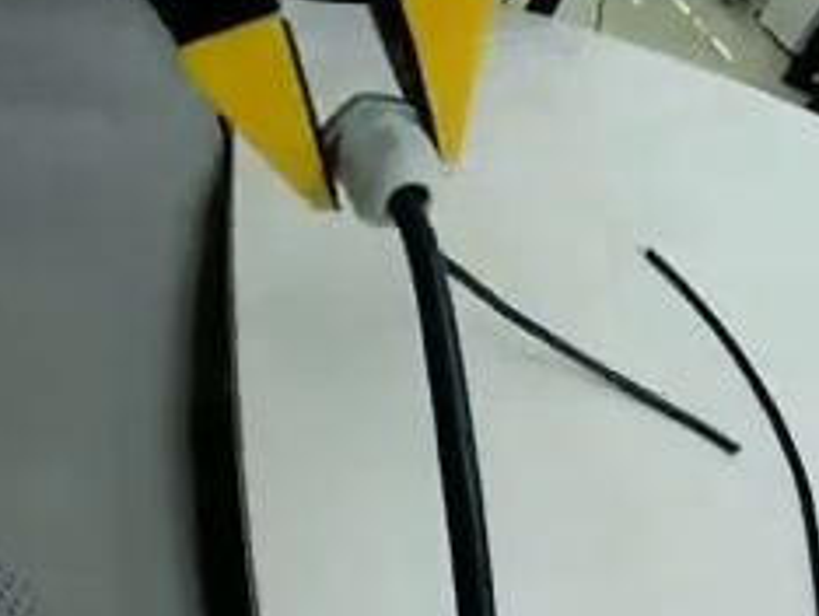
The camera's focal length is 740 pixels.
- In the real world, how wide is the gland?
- 20 millimeters
